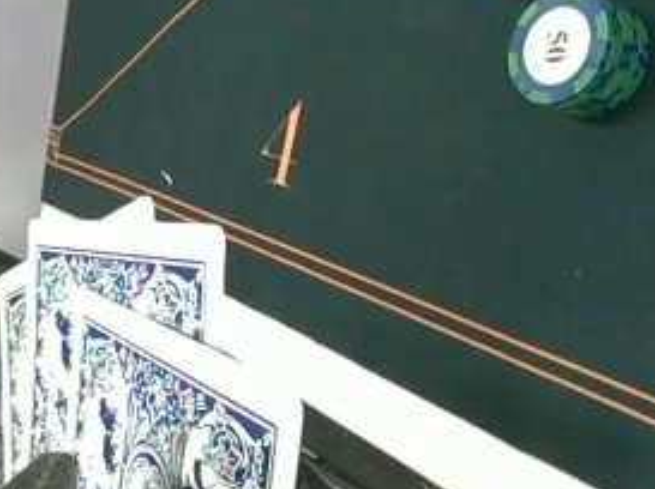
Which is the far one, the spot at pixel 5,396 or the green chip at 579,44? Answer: the green chip at 579,44
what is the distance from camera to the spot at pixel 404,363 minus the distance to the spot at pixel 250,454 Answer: 30cm
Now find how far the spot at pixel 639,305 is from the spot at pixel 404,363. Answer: 11cm
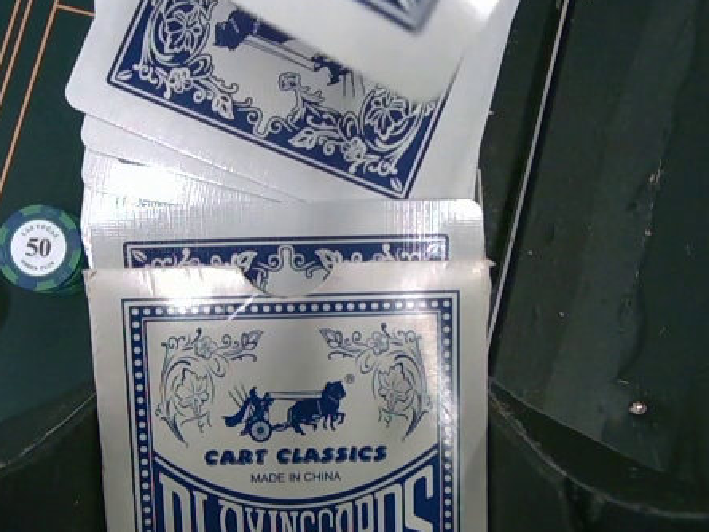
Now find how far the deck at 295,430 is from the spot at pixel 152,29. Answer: 7cm
